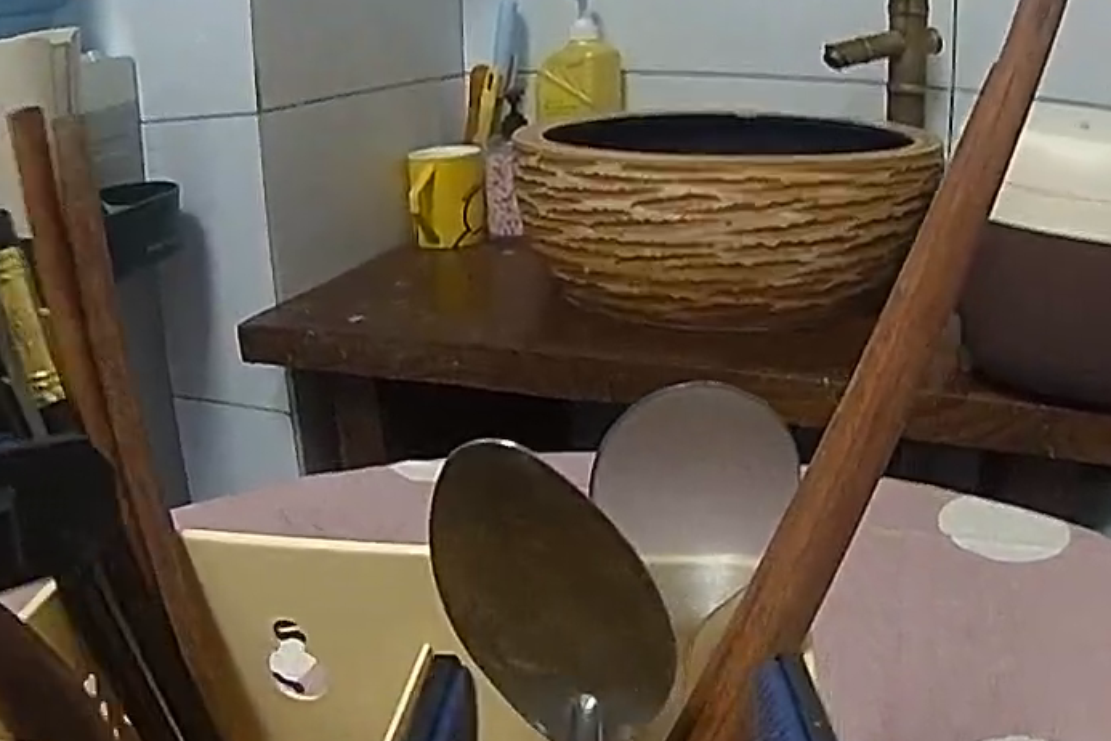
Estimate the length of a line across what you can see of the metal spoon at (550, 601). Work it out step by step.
Physical span: about 5.0 cm
Edge pixels: (453, 453), (636, 733)
Apparent span = sqrt((636 - 453)^2 + (733 - 453)^2) = 334 px
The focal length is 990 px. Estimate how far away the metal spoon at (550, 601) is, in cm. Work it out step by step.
Depth = focal length * physical span / apparent span = 990 * 5.0 / 334 = 14.8 cm
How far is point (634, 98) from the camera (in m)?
1.11
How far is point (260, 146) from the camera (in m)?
0.84
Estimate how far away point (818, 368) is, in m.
0.70
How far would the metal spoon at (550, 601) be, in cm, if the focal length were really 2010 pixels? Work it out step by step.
Depth = focal length * physical span / apparent span = 2010 * 5.0 / 334 = 30.1 cm
